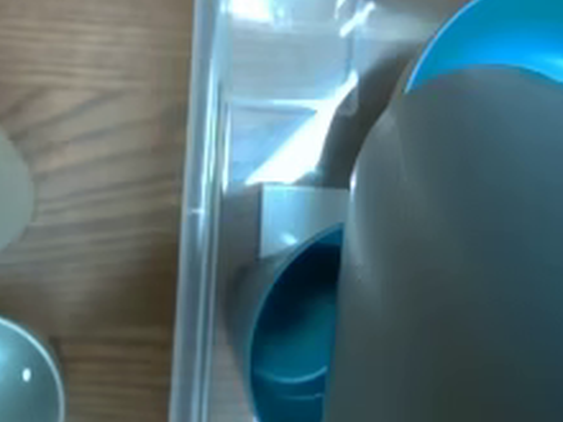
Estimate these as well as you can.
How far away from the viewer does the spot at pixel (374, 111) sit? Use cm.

about 44cm

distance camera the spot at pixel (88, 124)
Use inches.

about 17in

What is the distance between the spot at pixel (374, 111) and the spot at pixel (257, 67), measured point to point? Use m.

about 0.07m

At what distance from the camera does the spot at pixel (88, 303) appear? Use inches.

about 16in

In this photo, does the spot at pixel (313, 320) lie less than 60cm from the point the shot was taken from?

yes

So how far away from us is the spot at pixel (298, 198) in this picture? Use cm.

about 43cm

